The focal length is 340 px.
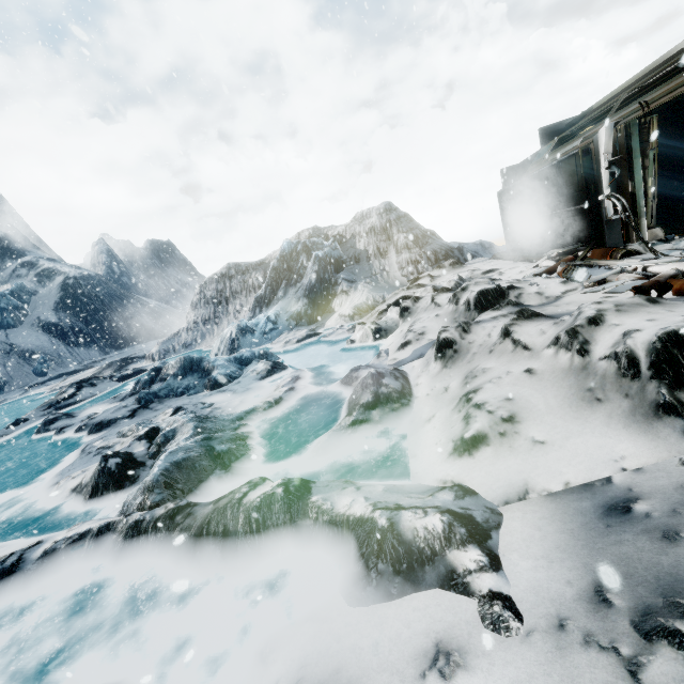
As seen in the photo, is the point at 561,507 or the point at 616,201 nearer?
the point at 561,507

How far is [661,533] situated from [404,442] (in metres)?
3.16

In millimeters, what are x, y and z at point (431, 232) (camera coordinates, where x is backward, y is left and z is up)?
(-20969, -5472, 6717)

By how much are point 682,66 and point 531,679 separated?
12.0 meters

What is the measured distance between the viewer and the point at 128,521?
476 centimetres

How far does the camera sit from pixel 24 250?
46.6 m

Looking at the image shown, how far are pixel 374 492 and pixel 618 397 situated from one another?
280 cm

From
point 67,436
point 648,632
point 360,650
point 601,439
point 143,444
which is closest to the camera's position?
point 648,632

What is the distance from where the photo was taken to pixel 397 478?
466 cm

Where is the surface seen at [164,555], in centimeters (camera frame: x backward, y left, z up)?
(-423, 220, -264)

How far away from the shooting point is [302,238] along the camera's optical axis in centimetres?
2547

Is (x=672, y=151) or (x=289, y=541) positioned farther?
(x=672, y=151)

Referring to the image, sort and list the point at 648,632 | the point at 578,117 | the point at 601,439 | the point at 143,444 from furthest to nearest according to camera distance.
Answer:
the point at 578,117 > the point at 143,444 > the point at 601,439 > the point at 648,632

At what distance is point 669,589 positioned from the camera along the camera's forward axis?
6.22ft

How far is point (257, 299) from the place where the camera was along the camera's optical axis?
21422 millimetres

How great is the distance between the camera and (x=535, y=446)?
3.63 metres

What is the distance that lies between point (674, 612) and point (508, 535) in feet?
4.14

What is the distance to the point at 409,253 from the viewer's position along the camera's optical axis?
63.9ft

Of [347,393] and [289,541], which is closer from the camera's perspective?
[289,541]

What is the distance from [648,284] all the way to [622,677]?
535cm

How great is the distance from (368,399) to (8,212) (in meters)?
74.0

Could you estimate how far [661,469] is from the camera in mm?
2877

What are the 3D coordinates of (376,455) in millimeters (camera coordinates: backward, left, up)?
(-5156, -524, -1716)
